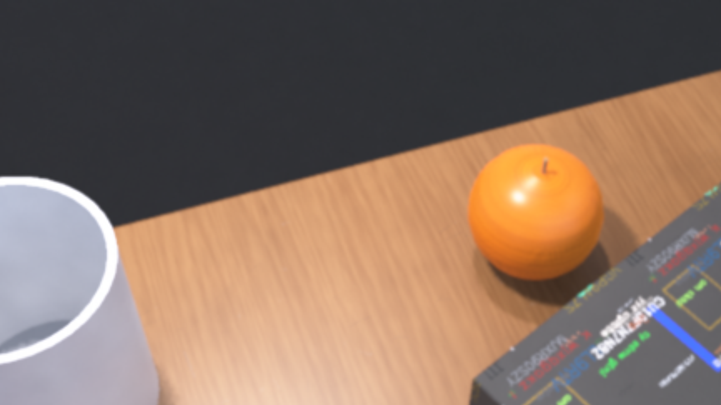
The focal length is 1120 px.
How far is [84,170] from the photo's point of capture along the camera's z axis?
1857 millimetres

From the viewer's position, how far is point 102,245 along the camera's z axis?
0.503 metres

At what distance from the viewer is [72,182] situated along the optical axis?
1.843m

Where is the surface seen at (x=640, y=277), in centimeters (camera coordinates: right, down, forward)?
(14.0, 3.7, 54.8)

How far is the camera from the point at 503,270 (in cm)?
58.0

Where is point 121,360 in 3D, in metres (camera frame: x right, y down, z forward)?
(-0.101, 0.068, 0.491)

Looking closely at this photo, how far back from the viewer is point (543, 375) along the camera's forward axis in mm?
514

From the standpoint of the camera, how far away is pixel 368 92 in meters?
1.964

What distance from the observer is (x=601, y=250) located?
605 mm

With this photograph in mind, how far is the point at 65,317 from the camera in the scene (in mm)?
576

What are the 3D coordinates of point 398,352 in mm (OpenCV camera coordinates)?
(19, 76, 567)

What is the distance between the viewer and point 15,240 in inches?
20.61
